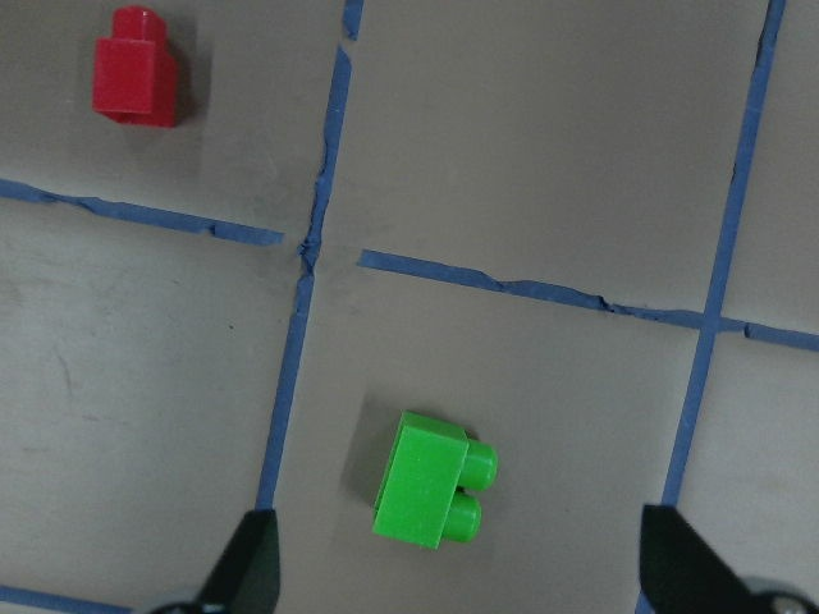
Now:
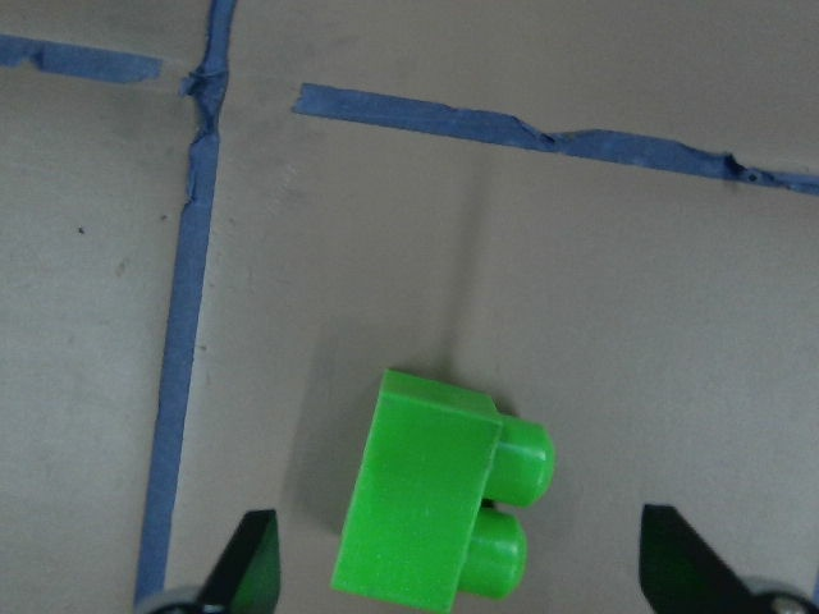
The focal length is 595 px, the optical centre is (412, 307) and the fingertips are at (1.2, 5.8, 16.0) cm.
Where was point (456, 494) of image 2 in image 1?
[442, 483]
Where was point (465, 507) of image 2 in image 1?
[447, 490]
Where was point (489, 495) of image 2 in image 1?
[460, 484]
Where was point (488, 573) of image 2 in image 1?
[458, 528]
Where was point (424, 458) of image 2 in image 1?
[425, 463]
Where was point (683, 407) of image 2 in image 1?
[574, 436]
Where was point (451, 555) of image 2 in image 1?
[438, 517]
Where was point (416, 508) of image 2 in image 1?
[420, 489]
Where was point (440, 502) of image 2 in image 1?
[434, 486]
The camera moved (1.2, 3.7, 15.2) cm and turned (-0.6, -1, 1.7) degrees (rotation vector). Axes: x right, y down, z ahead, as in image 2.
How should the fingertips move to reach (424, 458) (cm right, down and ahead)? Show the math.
Same point in image 1: (425, 463)
Lens distortion: small
Corrected for the turn = (425, 463) rotated by (0.6, 1, -1.7) degrees = (440, 456)
Disparity in x = 440 - 424 = 16 px
Pixels from centre = 440 - 412 = 28 px
Depth = (focal length * move right - pixels from centre * move ahead) / disparity = (595 * 1.2 - 28 * 15.2) / 16 = (714 - 425.6) / 16 = 288.4 / 16 = 18.0 cm
Right of the camera = (x - centre x) * depth / focal length = (424 - 412) * 18.0 / 595 = 0.4 cm
Down from the camera = (y - centre y) * depth / focal length = (458 - 307) * 18.0 / 595 = 4.6 cm
Offset = (right, down, depth) - fingertips = (0.4, 4.6, 18.0) - (1.2, 5.8, 16.0) = (-0.8, -1.2, 2.0) cm
If I closed now, would that point be between the fingertips? no
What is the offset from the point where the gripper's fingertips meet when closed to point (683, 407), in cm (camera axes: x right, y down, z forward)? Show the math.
Same point in image 1: (574, 436)
Lens distortion: small
Corrected for the turn = (574, 436) rotated by (0.6, 1, -1.7) degrees = (589, 425)
Disparity in x = 589 - 683 = -94 px
Pixels from centre = 589 - 412 = 177 px
Depth = (focal length * move right - pixels from centre * move ahead) / disparity = (595 * 1.2 - 177 * 15.2) / (-94) = (714 - 2690.4) / (-94) = -1976.4 / (-94) = 21.0 cm
Right of the camera = (x - centre x) * depth / focal length = (683 - 412) * 21.0 / 595 = 9.6 cm
Down from the camera = (y - centre y) * depth / focal length = (407 - 307) * 21.0 / 595 = 3.5 cm
Offset = (right, down, depth) - fingertips = (9.6, 3.5, 21.0) - (1.2, 5.8, 16.0) = (8.4, -2.3, 5.0) cm
If I closed now, would that point be between the fingertips? no
